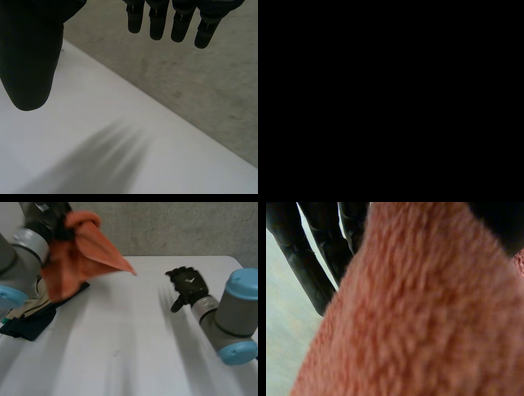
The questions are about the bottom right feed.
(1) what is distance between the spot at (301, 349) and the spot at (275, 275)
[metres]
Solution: 0.210 m
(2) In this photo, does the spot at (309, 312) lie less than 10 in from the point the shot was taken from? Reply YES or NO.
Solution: NO
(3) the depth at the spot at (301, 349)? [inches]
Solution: 21.7 in
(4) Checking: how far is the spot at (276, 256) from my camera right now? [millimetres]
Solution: 582 mm
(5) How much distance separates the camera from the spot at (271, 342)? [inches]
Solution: 21.2 in
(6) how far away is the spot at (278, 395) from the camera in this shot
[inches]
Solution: 20.4 in
